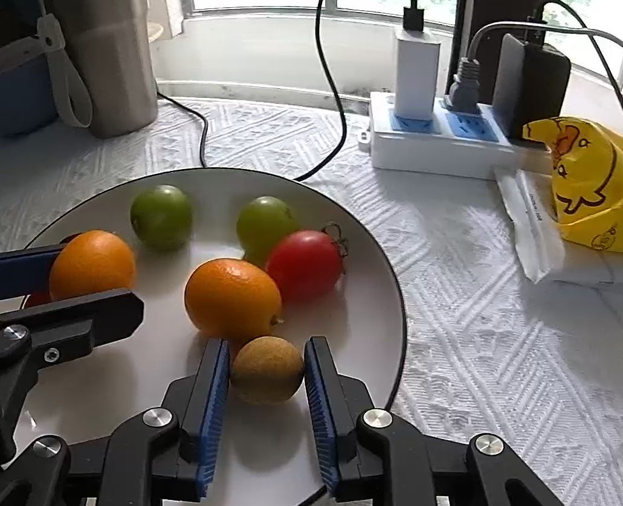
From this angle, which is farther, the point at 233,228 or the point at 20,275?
the point at 233,228

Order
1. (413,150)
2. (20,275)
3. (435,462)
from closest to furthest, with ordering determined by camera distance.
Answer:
(435,462)
(20,275)
(413,150)

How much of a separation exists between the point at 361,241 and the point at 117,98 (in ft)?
0.779

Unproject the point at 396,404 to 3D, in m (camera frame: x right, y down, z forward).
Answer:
(0.035, 0.059, 0.135)

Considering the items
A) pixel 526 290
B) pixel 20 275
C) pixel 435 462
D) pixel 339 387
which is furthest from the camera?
pixel 526 290

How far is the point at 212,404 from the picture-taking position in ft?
0.250

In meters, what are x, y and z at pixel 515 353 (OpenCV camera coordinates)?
(0.093, 0.045, 0.147)

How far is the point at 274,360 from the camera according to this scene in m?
0.107

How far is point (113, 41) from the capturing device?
22.6 cm

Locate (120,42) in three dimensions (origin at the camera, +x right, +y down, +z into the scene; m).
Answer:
(-0.145, -0.167, 0.230)

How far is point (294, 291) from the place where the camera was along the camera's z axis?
0.142 meters

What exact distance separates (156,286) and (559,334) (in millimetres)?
197

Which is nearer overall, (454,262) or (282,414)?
(282,414)

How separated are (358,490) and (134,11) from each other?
1.055ft

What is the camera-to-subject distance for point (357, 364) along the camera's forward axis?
0.129 m

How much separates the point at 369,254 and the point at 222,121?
0.180 metres

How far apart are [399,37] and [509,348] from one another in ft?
0.624

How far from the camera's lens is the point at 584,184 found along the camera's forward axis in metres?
0.156

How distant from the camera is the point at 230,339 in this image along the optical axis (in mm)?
125

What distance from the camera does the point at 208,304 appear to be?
0.400ft

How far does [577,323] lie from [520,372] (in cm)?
5.0

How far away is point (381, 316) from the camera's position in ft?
0.440
